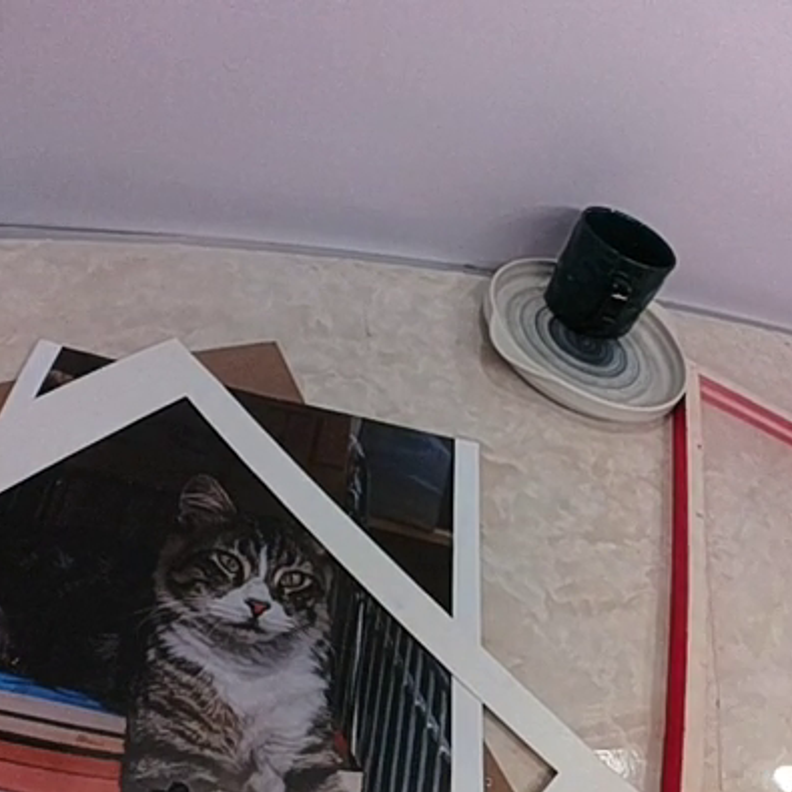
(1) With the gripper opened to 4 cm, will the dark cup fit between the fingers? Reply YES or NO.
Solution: NO.
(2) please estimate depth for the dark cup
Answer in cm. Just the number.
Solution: 52.7
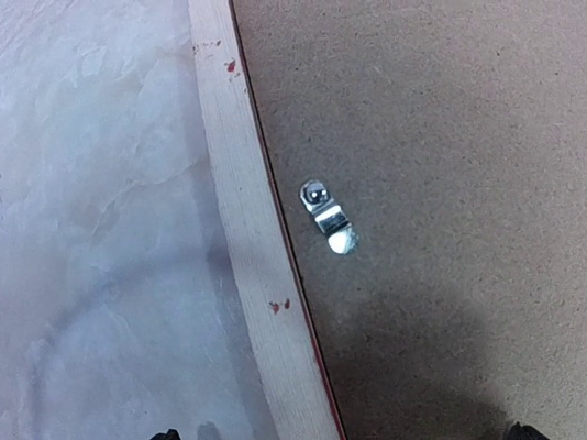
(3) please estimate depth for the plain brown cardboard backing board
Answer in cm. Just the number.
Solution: 10.7
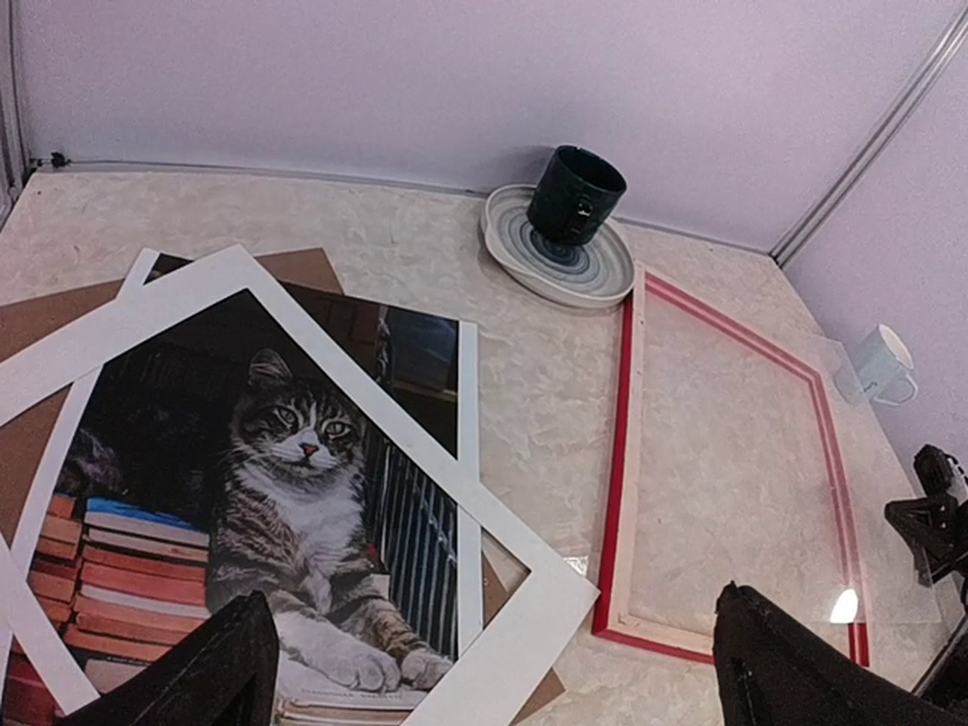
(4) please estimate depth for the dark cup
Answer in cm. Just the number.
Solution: 52.4
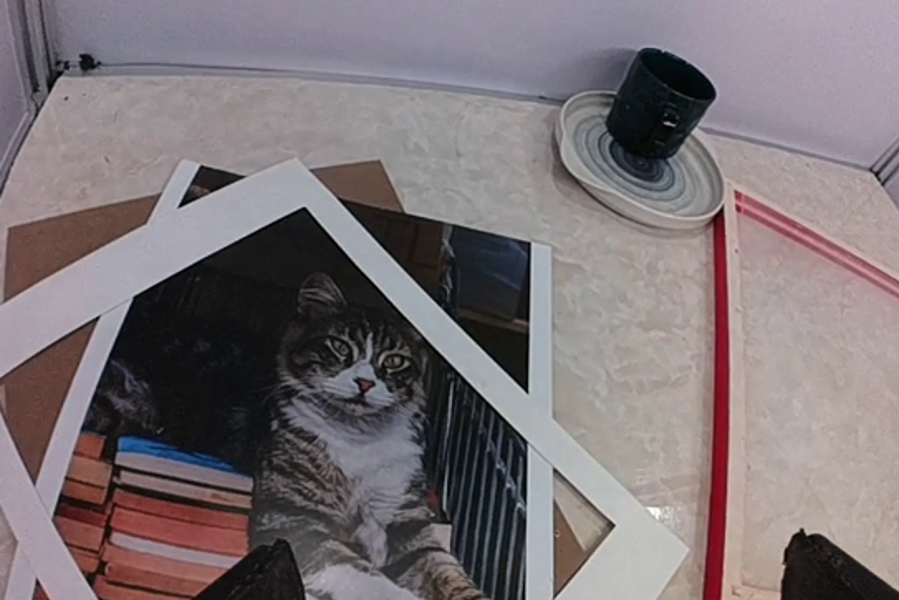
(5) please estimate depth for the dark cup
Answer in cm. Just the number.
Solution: 51.4
